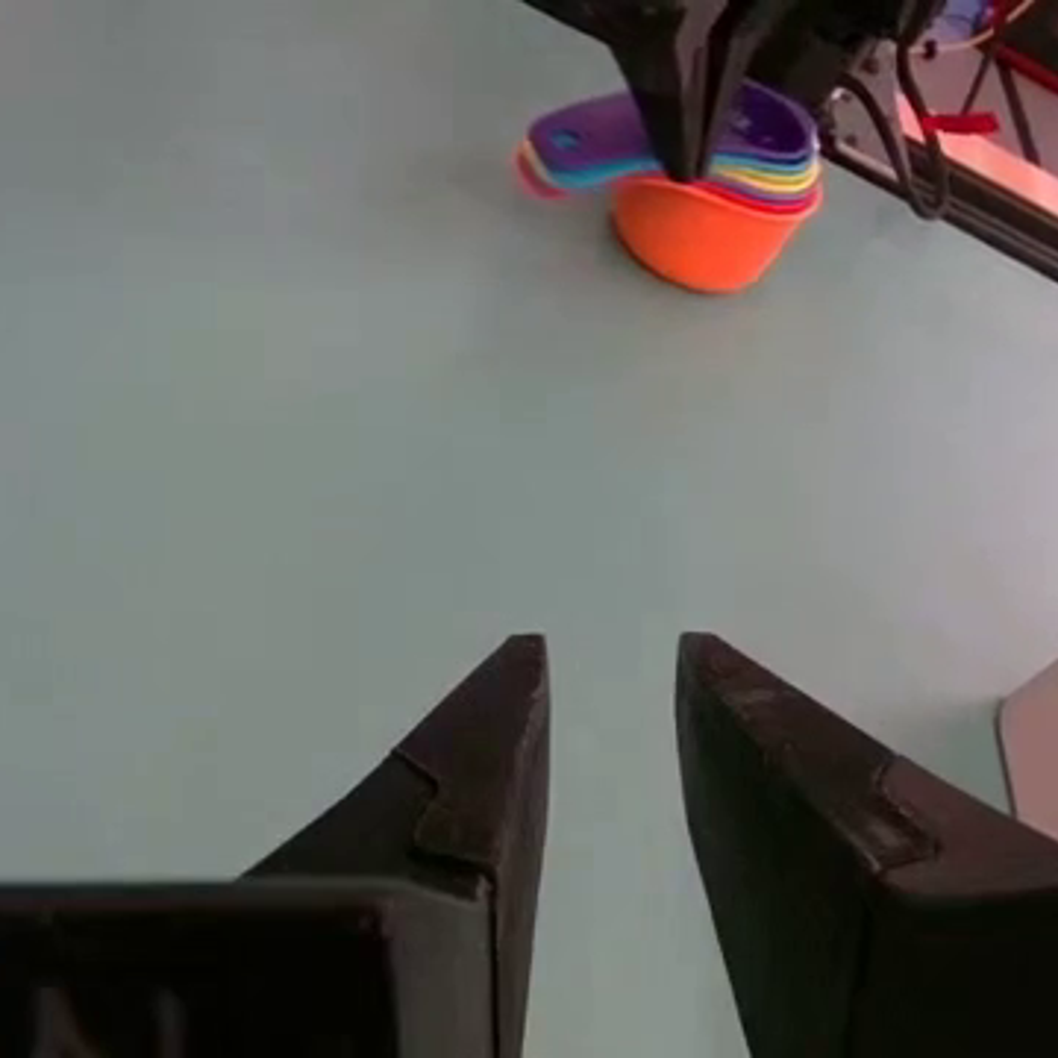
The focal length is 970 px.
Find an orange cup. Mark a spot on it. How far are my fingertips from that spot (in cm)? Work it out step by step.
Where the fingertips would meet: pixel (632, 690), depth ≈ 10.9 cm
Orange cup: pixel (706, 239), depth ≈ 40.9 cm
Forward = object depth - fingertip depth = 40.9 - 10.9 = 30.0 cm
Right of the fingertips ≈ 6.1 cm
Down from the fingertips ≈ -14.1 cm
Total distance = √(forward² + right² + down²) = √(30.0² + 6.1² + (-14.1)²) = 33.7 cm
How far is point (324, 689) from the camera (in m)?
0.27
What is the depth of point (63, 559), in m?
0.26
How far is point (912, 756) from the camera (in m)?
0.33
